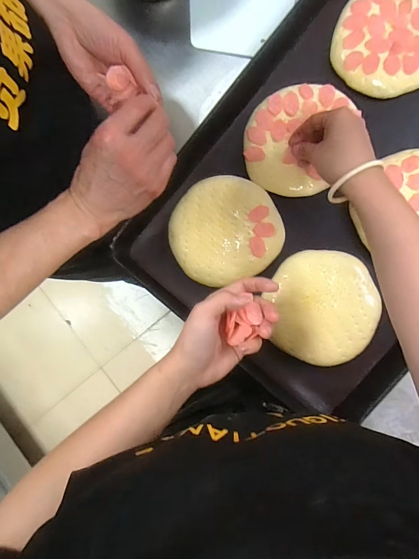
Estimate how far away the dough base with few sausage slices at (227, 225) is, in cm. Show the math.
Edge pixels: (168, 231), (285, 231)
True span ≈ 16.2 cm
Span in pixels = 285 − 168 = 117 px
Focal length ≈ 330 px
Depth = focal length × true span ÷ span in pixels = 330 × 16.2 ÷ 117 = 45.7 cm
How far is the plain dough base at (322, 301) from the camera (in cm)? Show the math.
Edge pixels: (262, 295), (380, 296)
True span ≈ 16.0 cm
Span in pixels = √((380 − 262)² + (296 − 295)²) = 118 px
Depth = focal length × true span ÷ span in pixels = 330 × 16.0 ÷ 118 = 44.7 cm
